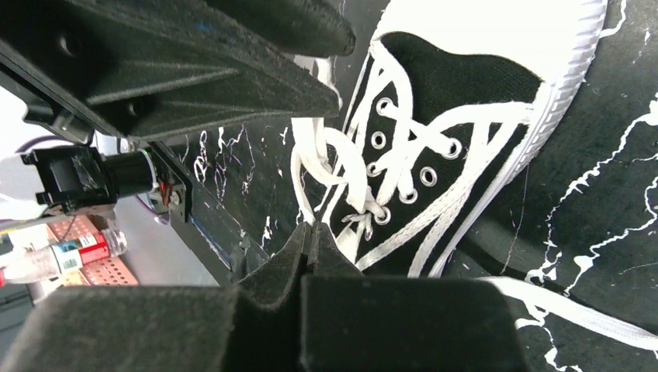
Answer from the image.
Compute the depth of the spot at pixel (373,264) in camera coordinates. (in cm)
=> 15.9 centimetres
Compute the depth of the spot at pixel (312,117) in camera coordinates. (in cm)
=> 12.1 centimetres
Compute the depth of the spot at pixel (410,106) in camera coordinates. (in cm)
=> 14.8 centimetres
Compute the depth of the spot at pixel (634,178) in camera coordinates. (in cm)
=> 13.5 centimetres
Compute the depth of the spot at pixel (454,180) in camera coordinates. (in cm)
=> 13.5 centimetres
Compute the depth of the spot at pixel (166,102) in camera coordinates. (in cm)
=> 12.3 centimetres
